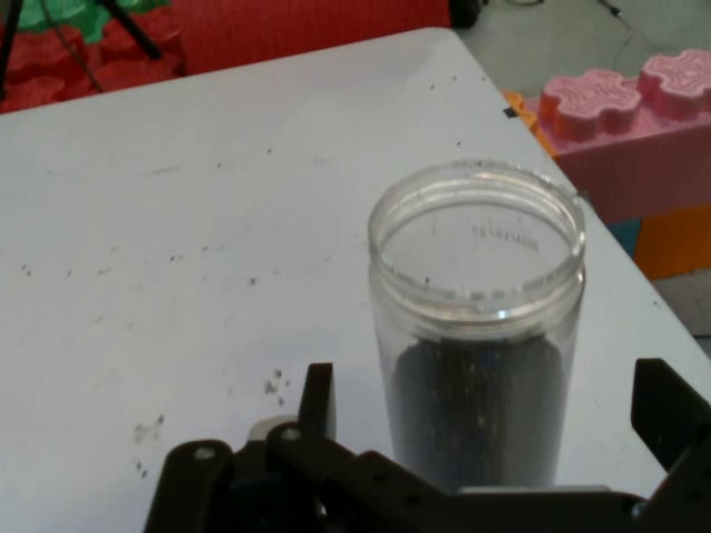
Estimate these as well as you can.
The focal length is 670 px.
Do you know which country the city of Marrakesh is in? Marrakesh is in Morocco.
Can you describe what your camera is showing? A clear, open container with dark contents stands on a white table scattered with dark specks, between black gripper fingers, with large colourful toy-like blocks in the background.
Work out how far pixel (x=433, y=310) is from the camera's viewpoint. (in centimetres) 18.0 cm
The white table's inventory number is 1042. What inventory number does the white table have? 1042
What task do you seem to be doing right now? Reaching to grasp a clear container
